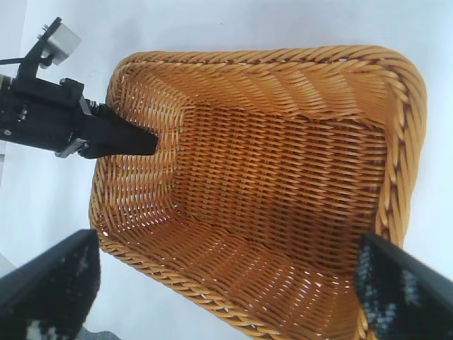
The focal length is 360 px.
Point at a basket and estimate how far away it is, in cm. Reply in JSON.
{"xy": [285, 159], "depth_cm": 32.1}
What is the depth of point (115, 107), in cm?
35.2
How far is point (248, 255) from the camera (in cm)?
32.0
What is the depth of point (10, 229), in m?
0.61
